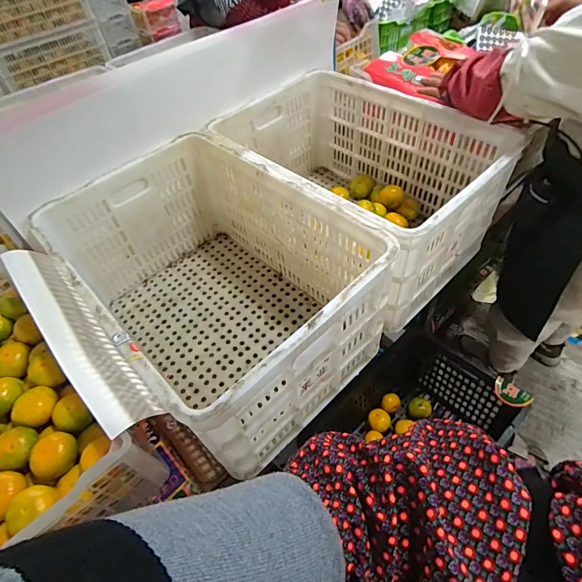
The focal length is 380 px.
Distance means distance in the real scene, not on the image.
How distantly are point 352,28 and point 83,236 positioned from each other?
1157 millimetres

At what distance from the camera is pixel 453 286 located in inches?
53.51

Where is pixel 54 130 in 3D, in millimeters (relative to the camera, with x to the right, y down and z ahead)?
(-468, -317, 751)

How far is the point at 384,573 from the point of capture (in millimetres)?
246

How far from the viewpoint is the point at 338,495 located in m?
0.26

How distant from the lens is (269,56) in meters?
0.95

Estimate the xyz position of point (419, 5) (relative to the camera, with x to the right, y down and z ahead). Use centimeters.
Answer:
(51.1, -114.0, 151.9)

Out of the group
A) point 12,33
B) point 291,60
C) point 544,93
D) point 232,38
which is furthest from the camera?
point 12,33

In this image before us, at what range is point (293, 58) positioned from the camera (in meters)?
0.98

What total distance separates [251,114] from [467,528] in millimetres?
1002

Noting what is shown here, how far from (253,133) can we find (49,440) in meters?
0.85

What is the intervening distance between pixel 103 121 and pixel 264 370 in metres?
0.69

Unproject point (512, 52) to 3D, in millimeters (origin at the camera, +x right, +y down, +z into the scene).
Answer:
(393, -423, 676)

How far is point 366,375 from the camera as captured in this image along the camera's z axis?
1099 mm

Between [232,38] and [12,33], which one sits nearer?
[232,38]

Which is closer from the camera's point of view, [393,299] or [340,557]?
[340,557]

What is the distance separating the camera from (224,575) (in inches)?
7.43

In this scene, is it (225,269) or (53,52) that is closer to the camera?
(225,269)

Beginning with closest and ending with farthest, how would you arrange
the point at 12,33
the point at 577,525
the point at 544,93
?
the point at 577,525 → the point at 544,93 → the point at 12,33

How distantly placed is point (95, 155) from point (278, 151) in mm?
517

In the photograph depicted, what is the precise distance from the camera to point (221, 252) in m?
1.08

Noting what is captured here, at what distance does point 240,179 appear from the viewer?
86.7 cm

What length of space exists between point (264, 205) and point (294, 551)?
28.17 inches
